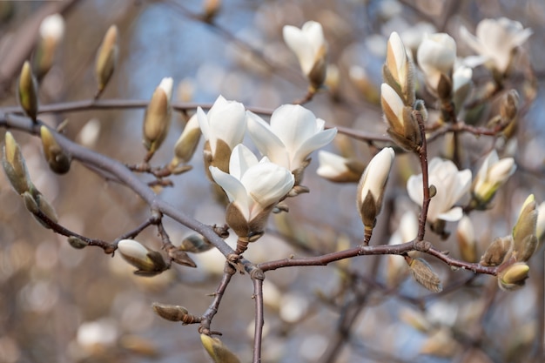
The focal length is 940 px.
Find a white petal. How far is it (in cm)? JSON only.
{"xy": [266, 140], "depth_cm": 60.2}
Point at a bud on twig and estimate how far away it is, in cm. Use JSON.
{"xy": [373, 187], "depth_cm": 59.7}
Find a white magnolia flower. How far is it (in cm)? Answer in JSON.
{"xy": [289, 135], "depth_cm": 60.4}
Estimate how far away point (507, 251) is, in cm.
60.4
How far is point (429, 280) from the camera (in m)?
0.57
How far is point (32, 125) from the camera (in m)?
0.73
